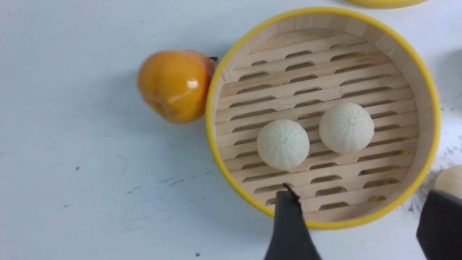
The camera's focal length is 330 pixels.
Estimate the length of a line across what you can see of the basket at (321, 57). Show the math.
True size ≈ 21.3 cm
Edge pixels: (211, 83), (435, 150)
Size in the image = sqrt((435 - 211)^2 + (150 - 83)^2) = 234 px
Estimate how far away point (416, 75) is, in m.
0.31
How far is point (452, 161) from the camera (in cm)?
34.6
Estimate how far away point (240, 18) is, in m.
0.39
